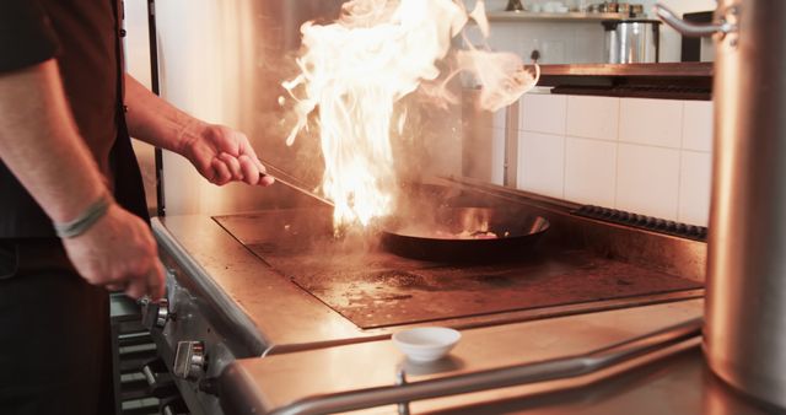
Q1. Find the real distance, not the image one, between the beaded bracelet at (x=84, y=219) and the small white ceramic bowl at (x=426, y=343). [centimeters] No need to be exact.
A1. My estimate is 47cm.

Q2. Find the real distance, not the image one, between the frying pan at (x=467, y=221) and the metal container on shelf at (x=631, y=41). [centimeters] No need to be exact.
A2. My estimate is 237cm.

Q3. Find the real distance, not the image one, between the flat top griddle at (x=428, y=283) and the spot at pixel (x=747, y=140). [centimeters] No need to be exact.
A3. My estimate is 68cm.

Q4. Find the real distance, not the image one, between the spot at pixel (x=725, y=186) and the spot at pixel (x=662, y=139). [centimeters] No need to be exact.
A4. My estimate is 86cm.

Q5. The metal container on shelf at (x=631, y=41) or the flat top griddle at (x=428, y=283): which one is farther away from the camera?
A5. The metal container on shelf is further.

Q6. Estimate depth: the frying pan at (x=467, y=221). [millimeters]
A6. It's 2470mm away.

